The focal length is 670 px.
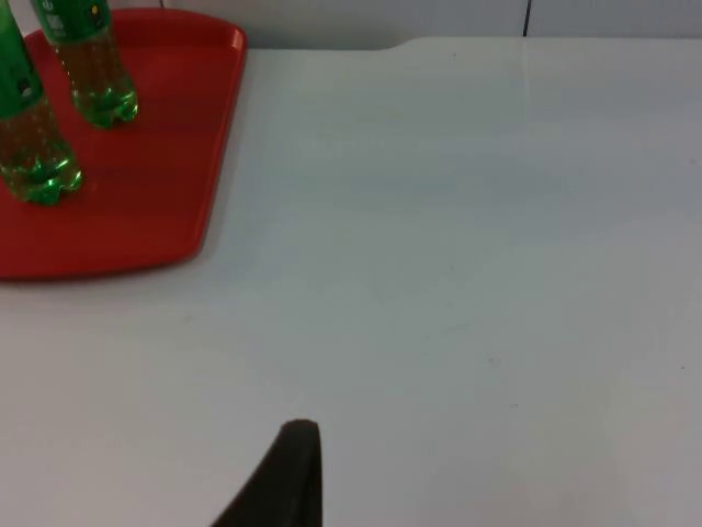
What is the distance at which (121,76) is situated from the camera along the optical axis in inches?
24.68

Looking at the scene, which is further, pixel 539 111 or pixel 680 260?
pixel 539 111

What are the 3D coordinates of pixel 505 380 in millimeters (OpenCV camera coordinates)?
(103, 65, 446)

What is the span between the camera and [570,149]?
1.948 ft

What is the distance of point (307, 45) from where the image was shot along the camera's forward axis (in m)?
0.753

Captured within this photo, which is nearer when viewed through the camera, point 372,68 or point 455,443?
point 455,443

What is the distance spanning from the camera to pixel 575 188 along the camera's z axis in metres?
0.561

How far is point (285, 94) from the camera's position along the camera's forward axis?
67.4cm

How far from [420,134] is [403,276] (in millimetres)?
175

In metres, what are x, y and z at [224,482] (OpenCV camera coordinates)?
(-0.077, 0.122, 0.411)

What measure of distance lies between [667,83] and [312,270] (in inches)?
15.81

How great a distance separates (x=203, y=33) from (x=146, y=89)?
0.319 ft

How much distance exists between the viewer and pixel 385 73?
0.690 metres

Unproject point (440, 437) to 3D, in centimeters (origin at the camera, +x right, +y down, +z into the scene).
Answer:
(5.7, 9.7, 42.2)

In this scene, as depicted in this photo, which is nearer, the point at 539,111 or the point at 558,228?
the point at 558,228

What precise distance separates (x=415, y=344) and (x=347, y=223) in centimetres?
13.2

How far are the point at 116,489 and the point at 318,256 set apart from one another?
0.221m

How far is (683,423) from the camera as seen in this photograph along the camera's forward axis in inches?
16.51

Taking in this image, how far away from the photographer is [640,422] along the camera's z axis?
42.1 cm

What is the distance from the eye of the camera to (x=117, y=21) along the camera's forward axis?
2.399 ft

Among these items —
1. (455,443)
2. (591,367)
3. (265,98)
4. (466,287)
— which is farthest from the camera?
(265,98)

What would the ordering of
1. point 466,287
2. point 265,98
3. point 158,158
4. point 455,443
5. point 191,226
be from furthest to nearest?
point 265,98 → point 158,158 → point 191,226 → point 466,287 → point 455,443

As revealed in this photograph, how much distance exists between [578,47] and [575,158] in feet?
0.589
